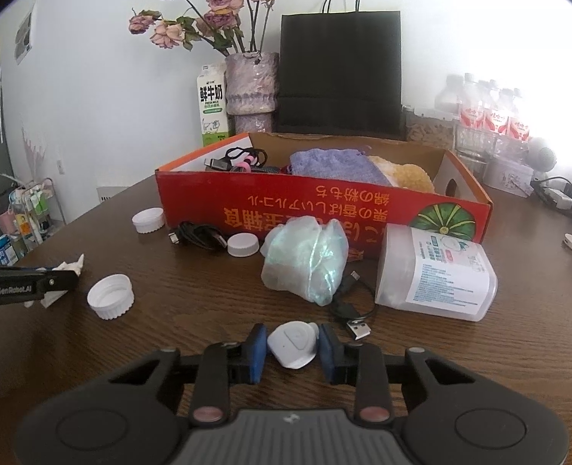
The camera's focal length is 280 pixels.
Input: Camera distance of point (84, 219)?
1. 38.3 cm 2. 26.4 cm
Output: 1
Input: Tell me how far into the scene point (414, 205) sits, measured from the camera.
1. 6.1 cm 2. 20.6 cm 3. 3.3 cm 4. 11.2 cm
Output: 2
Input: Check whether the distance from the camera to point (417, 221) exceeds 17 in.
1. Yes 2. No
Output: 2
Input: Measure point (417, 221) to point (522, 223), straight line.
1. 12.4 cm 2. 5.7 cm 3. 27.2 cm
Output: 3
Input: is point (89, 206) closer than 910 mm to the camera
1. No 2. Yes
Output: 1
